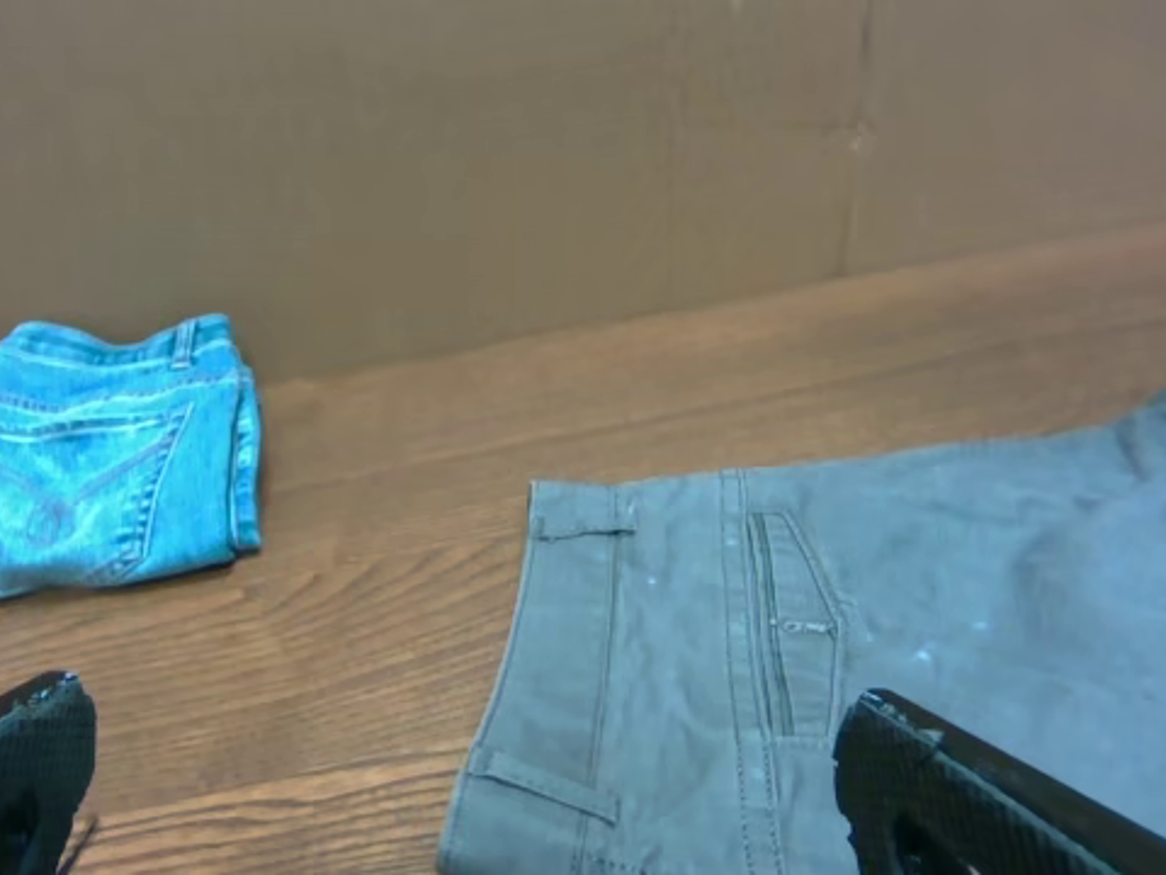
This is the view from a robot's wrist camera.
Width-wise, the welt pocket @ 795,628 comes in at 3.5 cm.
